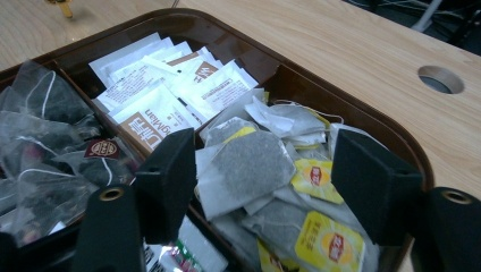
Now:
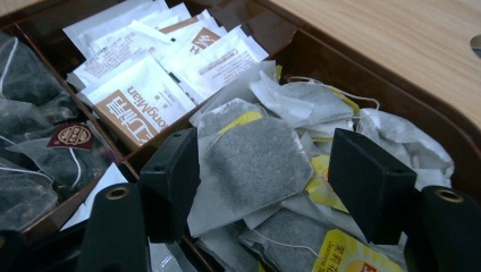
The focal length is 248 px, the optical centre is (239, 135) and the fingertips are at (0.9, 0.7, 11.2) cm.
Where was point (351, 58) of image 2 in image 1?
[322, 86]
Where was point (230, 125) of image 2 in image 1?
[232, 137]
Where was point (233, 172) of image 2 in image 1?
[236, 170]
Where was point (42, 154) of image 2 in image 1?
[80, 163]
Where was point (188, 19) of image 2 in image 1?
[190, 54]
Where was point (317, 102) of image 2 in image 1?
[296, 119]
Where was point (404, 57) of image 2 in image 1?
[367, 83]
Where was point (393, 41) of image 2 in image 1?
[358, 71]
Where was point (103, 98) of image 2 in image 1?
[126, 118]
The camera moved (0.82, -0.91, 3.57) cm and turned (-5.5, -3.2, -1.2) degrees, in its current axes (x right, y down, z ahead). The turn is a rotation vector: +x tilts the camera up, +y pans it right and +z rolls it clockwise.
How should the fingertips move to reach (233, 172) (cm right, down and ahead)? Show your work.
Same point in image 1: (236, 170)
Lens distortion: small
Corrected for the turn = (236, 170) rotated by (5.5, 3.2, 1.2) degrees = (249, 146)
Disparity in y = 146 - 172 = -26 px
Pixels from centre = 146 - 135 = 11 px
Depth = (focal length * move down - pixels from centre * move ahead) / disparity = (248 * (-0.91) - 11 * 3.57) / (-26) = (-225.68 - 39.27) / (-26) = -264.95 / (-26) = 10.2 cm
Right of the camera = (x - centre x) * depth / focal length = (233 - 239) * 10.2 / 248 = -0.2 cm
Down from the camera = (y - centre y) * depth / focal length = (172 - 135) * 10.2 / 248 = 1.5 cm
From the fingertips = (right, down, depth) - fingertips = (-0.2, 1.5, 10.2) - (0.9, 0.7, 11.2) = (-1.1, 0.8, -1.0) cm
Between the fingers? yes
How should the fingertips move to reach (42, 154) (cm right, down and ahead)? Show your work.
Same point in image 1: (80, 163)
Lens distortion: small
Corrected for the turn = (80, 163) rotated by (5.5, 3.2, 1.2) degrees = (99, 135)
Disparity in x = 99 - 42 = 57 px
Pixels from centre = 99 - 239 = -140 px
Depth = (focal length * move right - pixels from centre * move ahead) / disparity = (248 * 0.82 - (-140) * 3.57) / 57 = (203.36 - (-499.8)) / 57 = 703.16 / 57 = 12.3 cm
Right of the camera = (x - centre x) * depth / focal length = (42 - 239) * 12.3 / 248 = -9.8 cm
Down from the camera = (y - centre y) * depth / focal length = (154 - 135) * 12.3 / 248 = 0.9 cm
From the fingertips = (right, down, depth) - fingertips = (-9.8, 0.9, 12.3) - (0.9, 0.7, 11.2) = (-10.7, 0.2, 1.1) cm
Between the fingers? no
